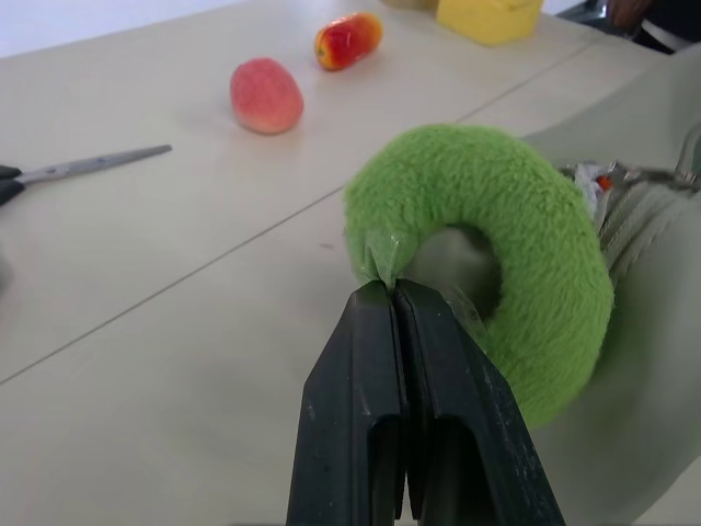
Along the viewing direction, how far away is the keychain at column 516, row 231? Round it.
Answer: around 9 centimeters
Do you think point column 432, row 183 or point column 16, row 288 is closer to the camera?
Answer: point column 432, row 183
distance from camera to point column 22, row 189? Round it.
Answer: around 31 centimeters
Does the gap between the lens and point column 399, row 327 exceed 20 centimeters? True or false?
Answer: false
What's the as-the-crow-flies distance from the keychain at column 516, row 231 to point column 100, row 356? Round it.
Answer: around 23 centimeters
Please report the distance between the lens and point column 507, row 297. Round it.
Answer: around 9 centimeters
